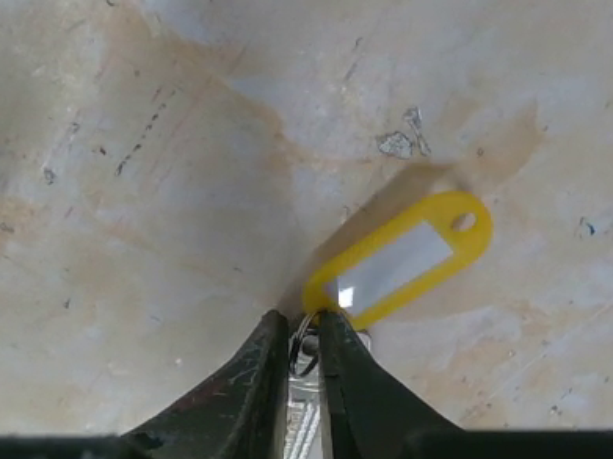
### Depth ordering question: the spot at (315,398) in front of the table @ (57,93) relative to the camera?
No

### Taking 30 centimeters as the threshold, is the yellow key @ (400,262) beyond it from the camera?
No

